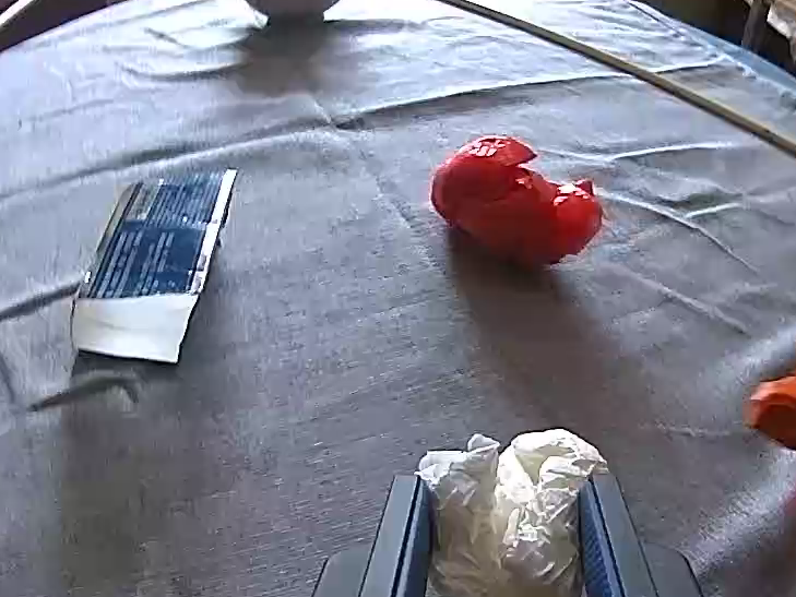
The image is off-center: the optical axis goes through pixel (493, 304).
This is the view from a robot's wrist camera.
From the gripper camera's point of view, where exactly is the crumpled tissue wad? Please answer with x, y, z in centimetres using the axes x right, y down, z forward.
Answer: [0.3, 4.1, 11.4]
